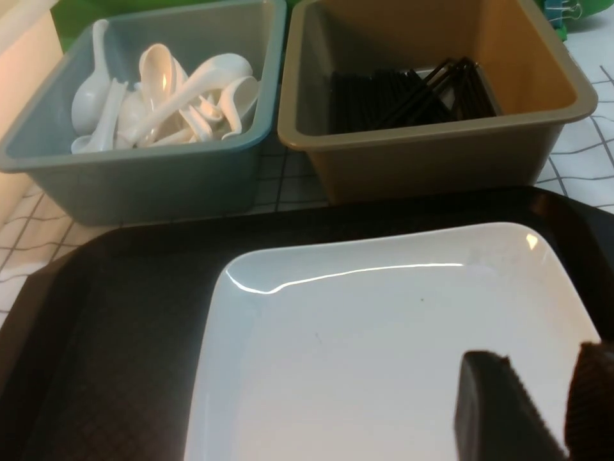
Which lies at the greater depth: the point at x=31, y=431 or the point at x=341, y=178? The point at x=341, y=178, by depth.
Which lies at the greater depth: the point at x=277, y=191 or the point at x=460, y=27? The point at x=460, y=27, by depth.
Which lies at the greater depth: the point at x=283, y=161 or the point at x=204, y=179? The point at x=283, y=161, by depth.
I'm wondering how far the point at x=283, y=161 is from the point at x=523, y=45. Measure in metres. Roughly is fine. It's about 0.26 m.
